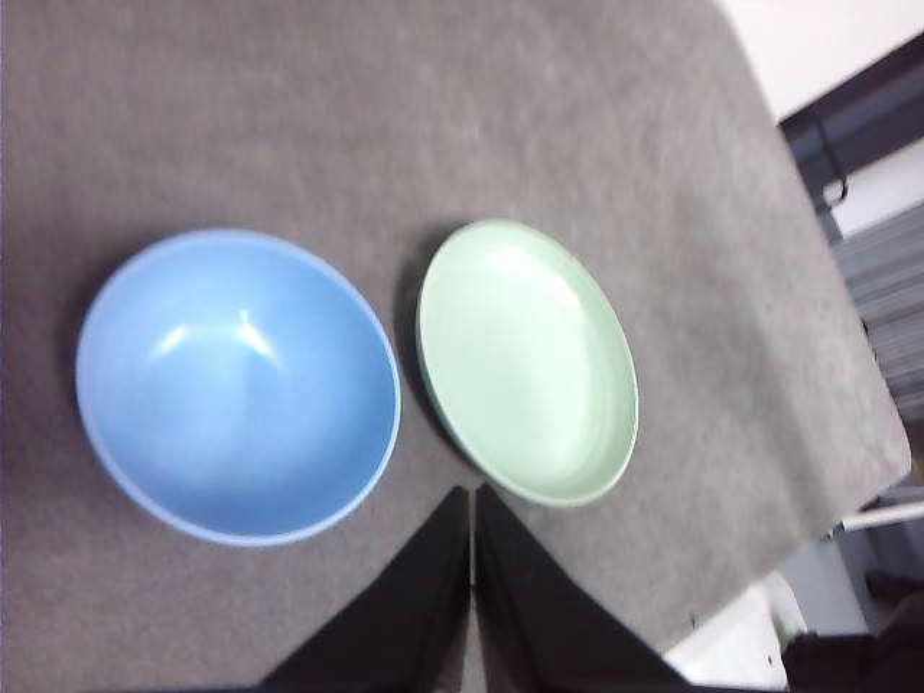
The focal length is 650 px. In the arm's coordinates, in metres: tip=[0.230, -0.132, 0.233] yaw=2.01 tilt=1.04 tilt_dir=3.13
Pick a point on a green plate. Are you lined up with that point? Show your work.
Green plate: at (521, 340)
Going straight down, the gripper lands at: (164, 634)
Gap right in the image ≈ 0.193 m
Gap up in the image ≈ 0.206 m
Image right, in the arm's axes = (cos(yaw), sin(yaw)) = (cos(2.01), sin(2.01)) = (-0.425, 0.905)
Image up, in the arm's axes = (-sin(yaw), cos(yaw)) = (-0.905, -0.425)
Move = gap right * image right + gap up * image up = 0.193 * (-0.425, 0.905) + 0.206 * (-0.905, -0.425) = (-0.268, 0.087) m
New position = tip + move = (0.230, -0.132) + (-0.268, 0.087) = (-0.038, -0.045) m
Length of the move = sqrt((-0.268)^2 + 0.087^2) = 0.282 m
Lined up (within 0.02 m)? 0.282 >= 0.02, so no
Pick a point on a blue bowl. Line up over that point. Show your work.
Blue bowl: at (238, 396)
Going straight down, the gripper lands at: (164, 634)
Gap right in the image ≈ 0.007 m
Gap up in the image ≈ 0.107 m
Image right, in the arm's axes = (cos(yaw), sin(yaw)) = (cos(2.01), sin(2.01)) = (-0.425, 0.905)
Image up, in the arm's axes = (-sin(yaw), cos(yaw)) = (-0.905, -0.425)
Move = gap right * image right + gap up * image up = 0.007 * (-0.425, 0.905) + 0.107 * (-0.905, -0.425) = (-0.100, -0.039) m
New position = tip + move = (0.230, -0.132) + (-0.100, -0.039) = (0.130, -0.171) m
Length of the move = sqrt((-0.100)^2 + (-0.039)^2) = 0.107 m
Lined up to begin with (within 0.02 m)? 0.107 >= 0.02, so no
